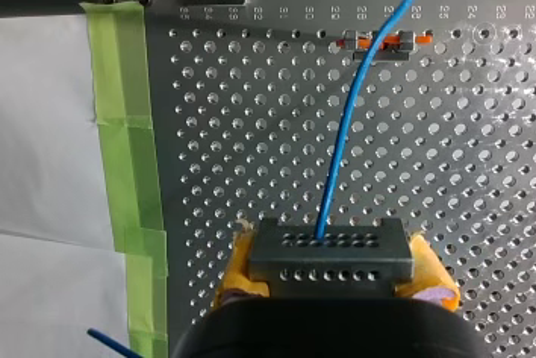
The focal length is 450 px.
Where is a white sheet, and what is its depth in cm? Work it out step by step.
Position in the image: (55, 210)
Opposite edges: (56, 17), (56, 240)
Size in the image = 240 - 17 = 223 px
True size ≈ 20.2 cm
Distance from the camera = focal length · true size / size in the image = 450 · 20.2 / 223 = 40.8 cm
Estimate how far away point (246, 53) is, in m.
0.362
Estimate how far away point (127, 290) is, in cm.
43.8
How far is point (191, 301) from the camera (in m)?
0.432
